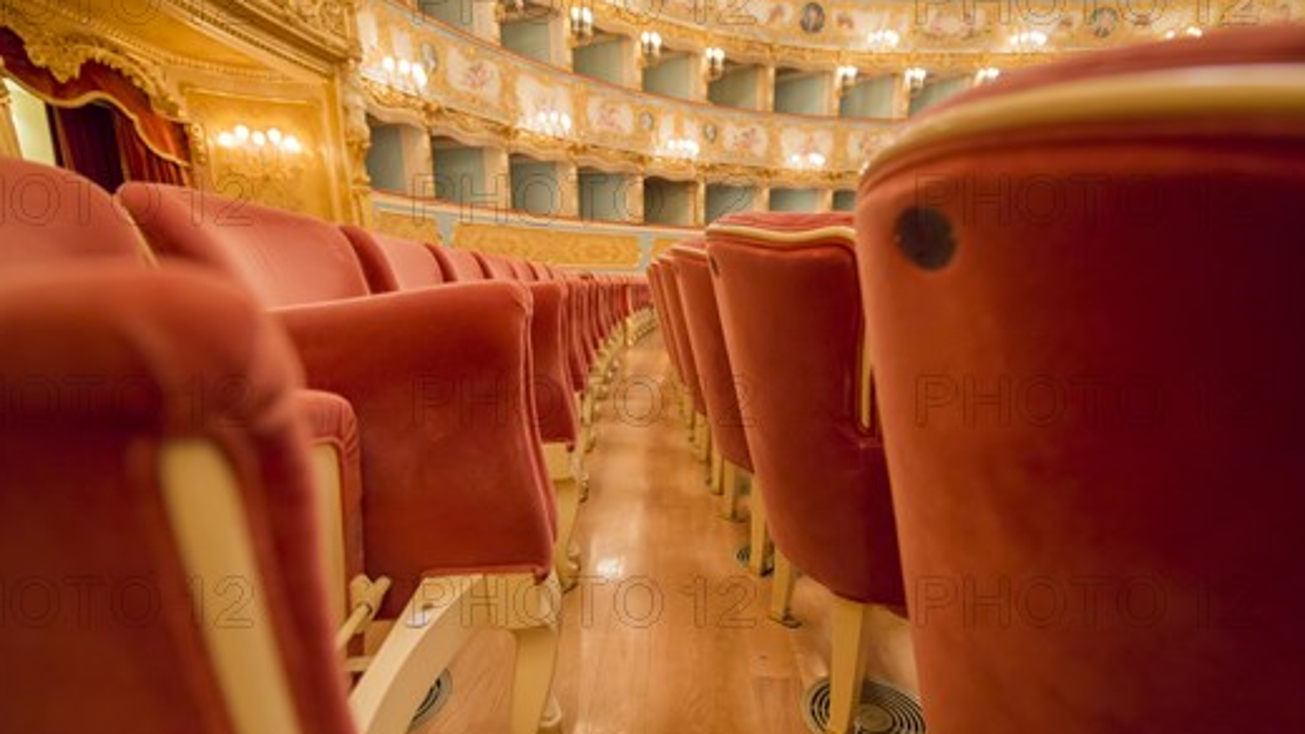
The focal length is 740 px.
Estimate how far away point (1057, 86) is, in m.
0.484
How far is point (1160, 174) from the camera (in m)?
0.465
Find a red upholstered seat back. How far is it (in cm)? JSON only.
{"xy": [805, 395], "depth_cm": 111.0}
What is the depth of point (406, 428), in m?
1.010
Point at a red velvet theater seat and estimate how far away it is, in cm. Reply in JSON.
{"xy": [411, 436], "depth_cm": 101.5}
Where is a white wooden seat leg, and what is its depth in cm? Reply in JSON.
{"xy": [529, 672], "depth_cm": 117.0}
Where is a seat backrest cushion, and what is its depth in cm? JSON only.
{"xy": [247, 242], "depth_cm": 122.6}
